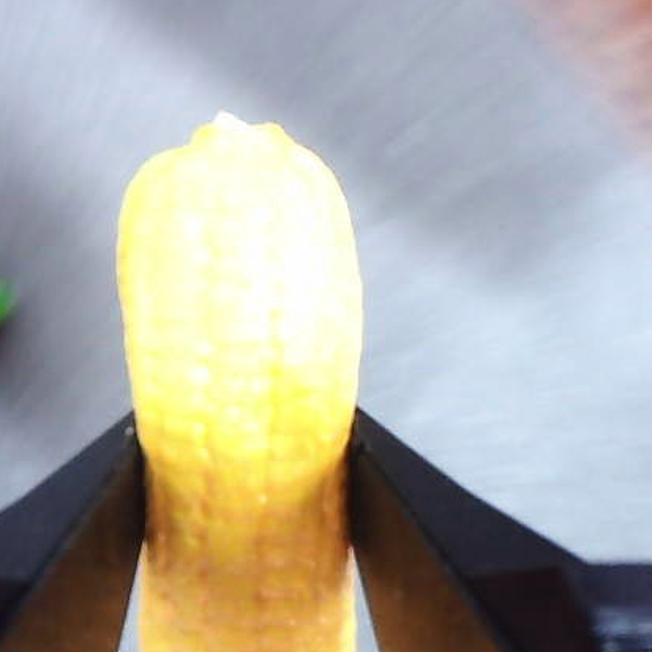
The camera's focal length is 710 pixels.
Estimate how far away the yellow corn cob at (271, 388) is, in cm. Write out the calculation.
Real size ≈ 3.9 cm
Edges: (133, 388), (355, 388)
Size in the image = 355 − 133 = 222 px
Depth = focal length × real size ÷ size in the image = 710 × 3.9 ÷ 222 = 12.5 cm
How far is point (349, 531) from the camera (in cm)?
13.8
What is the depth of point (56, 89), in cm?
36.1
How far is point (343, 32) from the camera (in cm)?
39.4
